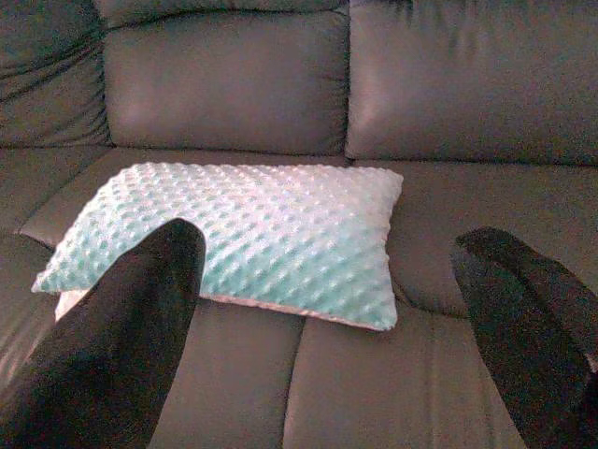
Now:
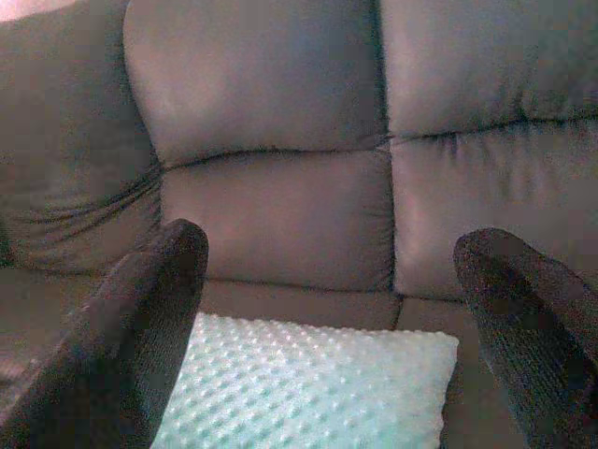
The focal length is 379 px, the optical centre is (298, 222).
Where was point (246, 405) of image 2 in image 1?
[219, 219]
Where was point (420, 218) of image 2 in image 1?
[374, 81]
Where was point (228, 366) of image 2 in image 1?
[198, 194]
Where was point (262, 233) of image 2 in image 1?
[217, 98]
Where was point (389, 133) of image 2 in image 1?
out of view
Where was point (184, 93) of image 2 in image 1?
out of view
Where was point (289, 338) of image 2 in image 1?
[254, 172]
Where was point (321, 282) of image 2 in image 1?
[277, 148]
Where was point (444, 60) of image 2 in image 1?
out of view
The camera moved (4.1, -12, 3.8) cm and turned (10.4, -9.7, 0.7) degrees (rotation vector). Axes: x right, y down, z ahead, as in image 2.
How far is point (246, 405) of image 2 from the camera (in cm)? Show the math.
Match in image 1: (219, 219)
Lens distortion: small
Corrected for the turn = (219, 219) rotated by (-10.4, 9.7, -0.7) degrees = (284, 289)
Shift in y = 289 - 405 = -116 px
Pixels from centre = 289 - 222 = 67 px
Depth = (focal length * move down - pixels from centre * move ahead) / shift = (379 * (-12) - 67 * 3.8) / (-116) = (-4548 - 254.6) / (-116) = -4802.6 / (-116) = 41.4 cm
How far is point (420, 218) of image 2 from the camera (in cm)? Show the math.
Match in image 1: (374, 81)
Lens distortion: small
Corrected for the turn = (374, 81) rotated by (-10.4, 9.7, -0.7) degrees = (437, 149)
Shift in y = 149 - 218 = -69 px
Pixels from centre = 149 - 222 = -73 px
Depth = (focal length * move down - pixels from centre * move ahead) / shift = (379 * (-12) - (-73) * 3.8) / (-69) = (-4548 - (-277.4)) / (-69) = -4270.6 / (-69) = 61.9 cm
